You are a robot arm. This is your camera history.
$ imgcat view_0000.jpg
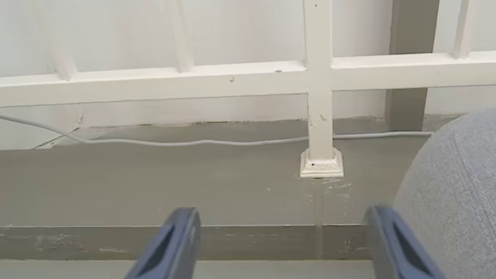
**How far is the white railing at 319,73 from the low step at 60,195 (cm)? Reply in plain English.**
The vector from the white railing at 319,73 to the low step at 60,195 has a length of 48.1 cm.

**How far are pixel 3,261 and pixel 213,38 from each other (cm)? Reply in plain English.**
The segment joining pixel 3,261 and pixel 213,38 has a length of 55.5 cm.

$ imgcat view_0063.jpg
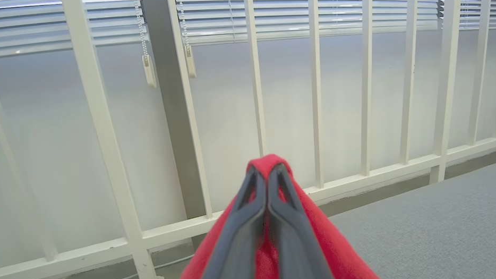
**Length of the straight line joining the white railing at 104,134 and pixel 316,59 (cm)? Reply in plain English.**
The vector from the white railing at 104,134 to pixel 316,59 has a length of 59.3 cm.

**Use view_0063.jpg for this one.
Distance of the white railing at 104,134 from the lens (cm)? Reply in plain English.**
The estimated depth of the white railing at 104,134 from the camera is 61.2 cm.

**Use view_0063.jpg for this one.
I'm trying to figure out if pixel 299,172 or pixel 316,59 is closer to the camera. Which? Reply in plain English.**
Checking pixel 299,172 against pixel 316,59, the one with less depth is pixel 316,59.

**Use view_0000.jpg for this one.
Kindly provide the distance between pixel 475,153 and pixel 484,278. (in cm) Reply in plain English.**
The distance separating pixel 475,153 and pixel 484,278 is roughly 10.4 cm.

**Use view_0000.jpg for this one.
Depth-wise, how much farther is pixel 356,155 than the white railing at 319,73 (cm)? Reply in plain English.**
The distance from the camera to pixel 356,155 exceeds that to the white railing at 319,73 by 11.1 cm.

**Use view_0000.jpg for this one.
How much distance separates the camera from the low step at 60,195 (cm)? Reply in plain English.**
By my estimate, the low step at 60,195 is 73.3 cm from the camera.

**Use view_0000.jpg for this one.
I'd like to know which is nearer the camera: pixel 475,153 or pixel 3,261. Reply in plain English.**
Measured from the camera, the closer of pixel 475,153 and pixel 3,261 is pixel 475,153.

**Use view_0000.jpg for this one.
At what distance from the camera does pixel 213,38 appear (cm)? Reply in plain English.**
The range from the camera to pixel 213,38 is 86.6 cm.

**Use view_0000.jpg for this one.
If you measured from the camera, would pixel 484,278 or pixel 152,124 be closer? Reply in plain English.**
Out of pixel 484,278 and pixel 152,124, closest to the camera is pixel 484,278.

